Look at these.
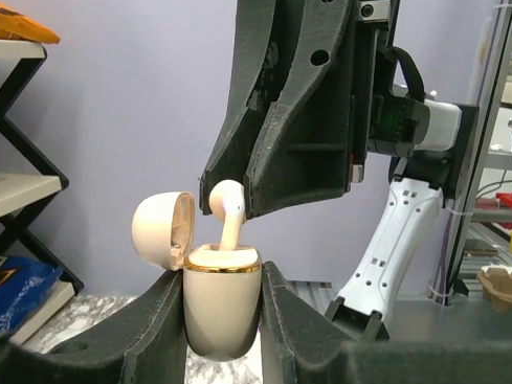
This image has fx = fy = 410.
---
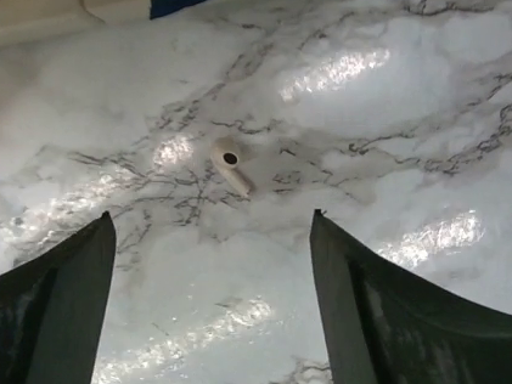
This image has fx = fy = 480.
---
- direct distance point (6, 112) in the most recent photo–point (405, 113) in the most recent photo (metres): 0.206
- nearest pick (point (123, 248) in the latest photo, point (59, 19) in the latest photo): point (59, 19) in the latest photo
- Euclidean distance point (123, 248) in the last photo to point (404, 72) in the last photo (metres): 0.167
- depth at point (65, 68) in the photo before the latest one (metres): 0.679
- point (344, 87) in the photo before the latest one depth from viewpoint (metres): 0.199
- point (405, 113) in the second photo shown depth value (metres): 0.228
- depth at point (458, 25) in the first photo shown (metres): 0.669
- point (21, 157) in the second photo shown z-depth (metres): 0.251
